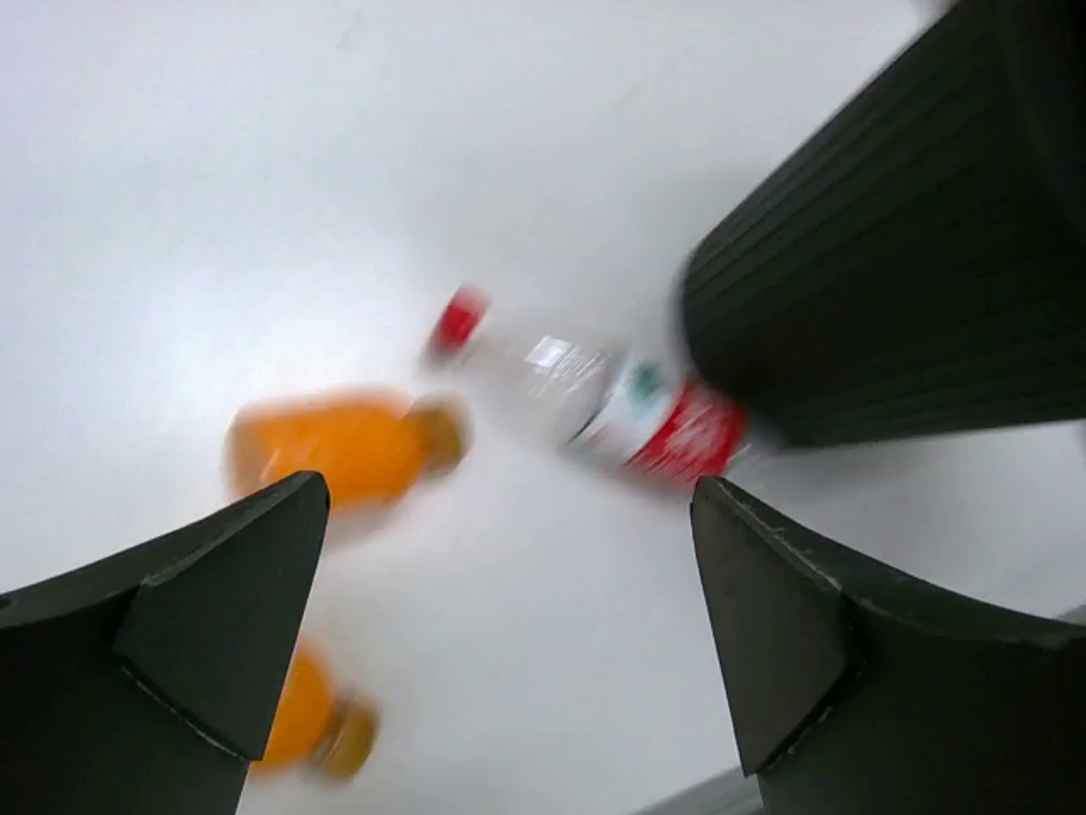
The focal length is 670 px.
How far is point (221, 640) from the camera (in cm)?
10.2
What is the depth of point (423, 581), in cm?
38.0
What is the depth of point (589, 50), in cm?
49.1
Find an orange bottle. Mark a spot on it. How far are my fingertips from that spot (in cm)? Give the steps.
Where the fingertips would meet: pixel (506, 489), depth: about 14.9 cm
Orange bottle: pixel (370, 442), depth: about 32.2 cm
Ahead = object depth - fingertip depth = 32.2 - 14.9 = 17.3 cm
Right of the fingertips: about -7.2 cm
Down from the fingertips: about -0.3 cm
Straight-line distance = sqrt(ahead^2 + right^2 + down^2) = sqrt(17.3^2 + (-7.2)^2 + (-0.3)^2) = 18.7 cm
